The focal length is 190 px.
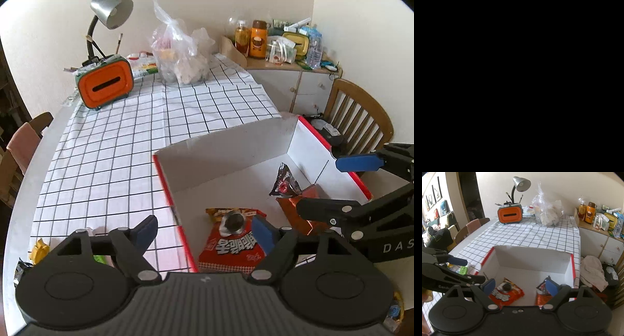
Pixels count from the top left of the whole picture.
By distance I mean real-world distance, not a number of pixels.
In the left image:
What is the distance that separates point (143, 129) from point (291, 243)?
0.482 meters

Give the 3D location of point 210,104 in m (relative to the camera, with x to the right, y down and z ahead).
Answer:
(0.017, -0.203, 0.554)

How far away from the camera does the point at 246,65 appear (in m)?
0.693

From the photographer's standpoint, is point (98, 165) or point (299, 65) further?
point (299, 65)

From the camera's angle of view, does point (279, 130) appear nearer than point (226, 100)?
Yes

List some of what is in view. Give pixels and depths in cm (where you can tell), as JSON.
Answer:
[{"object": "wooden chair", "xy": [360, 114], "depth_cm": 71.8}, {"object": "orange foil packet", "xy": [291, 212]}, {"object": "clear plastic bag", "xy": [181, 56]}, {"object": "orange tissue holder", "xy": [106, 80], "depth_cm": 51.9}]

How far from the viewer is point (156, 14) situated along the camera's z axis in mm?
488

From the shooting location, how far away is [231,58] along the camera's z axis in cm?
78.3

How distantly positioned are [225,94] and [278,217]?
1.423ft

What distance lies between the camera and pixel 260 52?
0.739 metres

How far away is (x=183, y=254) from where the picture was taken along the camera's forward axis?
11.33 inches

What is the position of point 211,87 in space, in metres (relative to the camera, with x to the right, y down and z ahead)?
(0.023, -0.293, 0.622)

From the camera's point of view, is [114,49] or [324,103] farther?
[324,103]

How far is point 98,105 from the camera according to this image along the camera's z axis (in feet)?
1.818

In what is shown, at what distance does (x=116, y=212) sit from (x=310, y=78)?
0.978 meters

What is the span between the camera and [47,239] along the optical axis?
0.287 metres

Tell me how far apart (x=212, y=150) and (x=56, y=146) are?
0.498 m

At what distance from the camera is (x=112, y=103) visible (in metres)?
0.587
